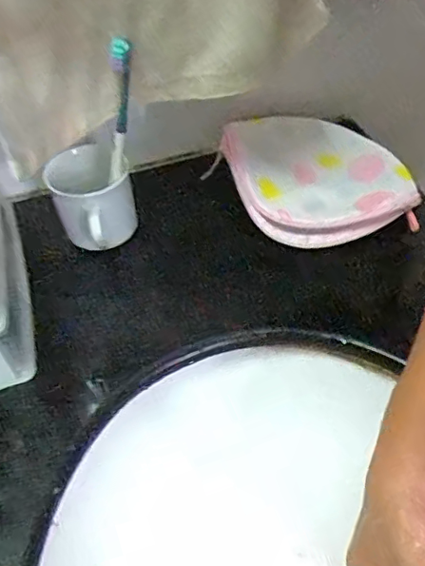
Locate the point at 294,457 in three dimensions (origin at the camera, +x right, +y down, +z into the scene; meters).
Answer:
(0.074, 0.158, 0.486)

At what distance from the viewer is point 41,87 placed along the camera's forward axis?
0.42m

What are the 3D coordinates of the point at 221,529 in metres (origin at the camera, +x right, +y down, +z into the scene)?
(0.008, 0.223, 0.484)

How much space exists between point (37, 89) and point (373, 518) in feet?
1.28

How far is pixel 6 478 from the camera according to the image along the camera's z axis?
1.300 ft

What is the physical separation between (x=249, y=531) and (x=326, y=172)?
1.195ft

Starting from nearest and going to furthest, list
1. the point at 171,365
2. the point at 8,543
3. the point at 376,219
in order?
the point at 8,543 < the point at 171,365 < the point at 376,219

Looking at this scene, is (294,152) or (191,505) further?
(294,152)

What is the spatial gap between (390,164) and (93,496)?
1.440 ft

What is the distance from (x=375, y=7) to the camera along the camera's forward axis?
0.46m

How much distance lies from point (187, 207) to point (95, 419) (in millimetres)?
258

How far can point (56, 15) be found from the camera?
1.272 ft

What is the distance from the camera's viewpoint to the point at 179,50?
437 mm

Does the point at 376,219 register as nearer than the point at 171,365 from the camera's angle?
No

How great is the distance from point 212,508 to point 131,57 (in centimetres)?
39.4

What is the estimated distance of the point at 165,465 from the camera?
19.31 inches

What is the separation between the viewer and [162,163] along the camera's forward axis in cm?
64.3

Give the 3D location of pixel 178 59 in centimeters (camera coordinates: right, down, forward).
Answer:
(-2.8, -18.2, 44.3)

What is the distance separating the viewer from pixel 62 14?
0.39 meters

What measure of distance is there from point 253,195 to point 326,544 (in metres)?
0.33

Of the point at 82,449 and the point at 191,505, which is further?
the point at 191,505

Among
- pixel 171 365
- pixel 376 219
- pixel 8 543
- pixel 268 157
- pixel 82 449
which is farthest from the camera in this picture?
pixel 268 157

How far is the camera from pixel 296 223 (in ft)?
1.73
